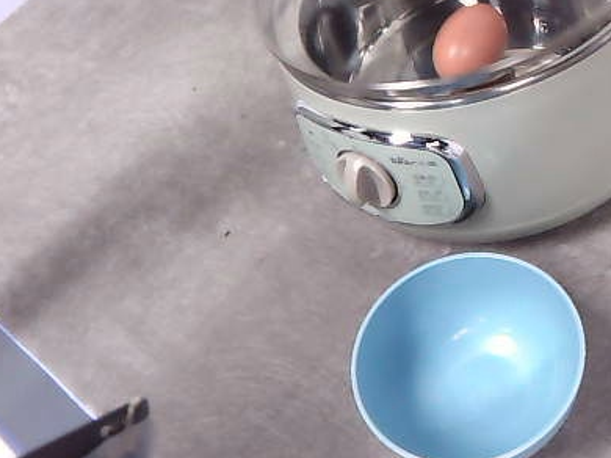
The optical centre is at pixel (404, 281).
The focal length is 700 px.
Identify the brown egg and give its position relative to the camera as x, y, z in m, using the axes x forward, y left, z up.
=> (0.437, -0.040, 0.149)
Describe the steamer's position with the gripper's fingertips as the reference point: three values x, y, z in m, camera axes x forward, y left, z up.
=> (0.219, -0.057, 0.103)
